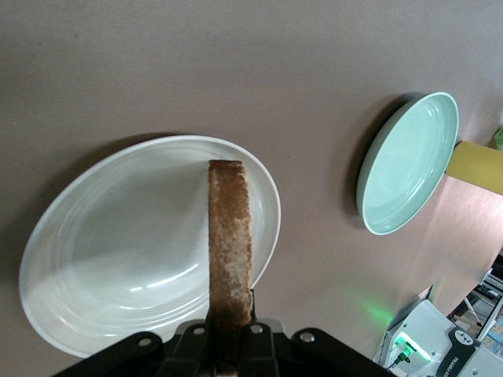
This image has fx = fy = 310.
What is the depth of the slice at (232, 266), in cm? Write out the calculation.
True size: about 1.7 cm
Opposite edges: (209, 266), (251, 267)
Apparent size = sqrt((251 - 209)^2 + (267 - 266)^2) = 42 px
Depth = focal length * true size / apparent size = 310 * 1.7 / 42 = 12.5 cm
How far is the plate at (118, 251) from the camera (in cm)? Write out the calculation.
True size: about 19.0 cm
Opposite edges: (25, 314), (267, 170)
Apparent size = sqrt((267 - 25)^2 + (314 - 170)^2) = 282 px
Depth = focal length * true size / apparent size = 310 * 19.0 / 282 = 20.9 cm
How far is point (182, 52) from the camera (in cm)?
20.2
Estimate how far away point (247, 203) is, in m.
0.135
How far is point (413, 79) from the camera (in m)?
0.361
